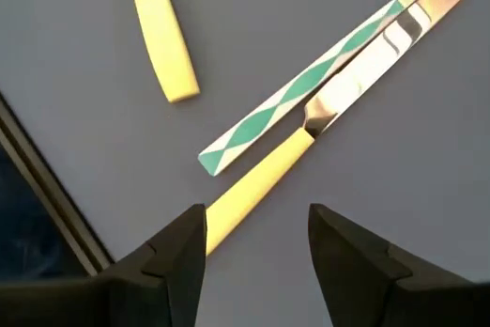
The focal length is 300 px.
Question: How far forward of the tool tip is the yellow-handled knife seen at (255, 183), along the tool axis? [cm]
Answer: 5.3

